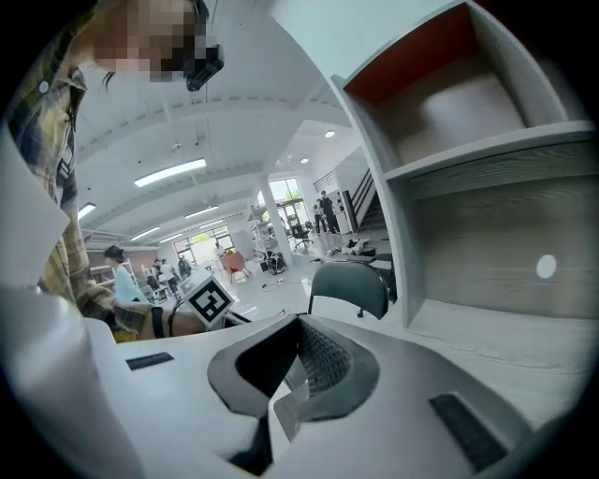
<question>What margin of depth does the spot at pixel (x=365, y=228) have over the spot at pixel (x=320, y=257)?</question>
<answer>1.16m</answer>
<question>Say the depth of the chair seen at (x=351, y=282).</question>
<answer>0.58m</answer>
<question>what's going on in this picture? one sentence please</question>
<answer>a fisheye view over a gripper's jaws shows a person in a plaid shirt next to a wooden shelf unit, with a big bright room and more people in the background.</answer>
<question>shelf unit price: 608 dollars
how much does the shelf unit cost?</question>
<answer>608 dollars</answer>
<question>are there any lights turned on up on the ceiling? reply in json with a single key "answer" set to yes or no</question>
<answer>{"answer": "yes"}</answer>
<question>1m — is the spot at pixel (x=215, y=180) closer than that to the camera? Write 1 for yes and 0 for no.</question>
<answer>0</answer>
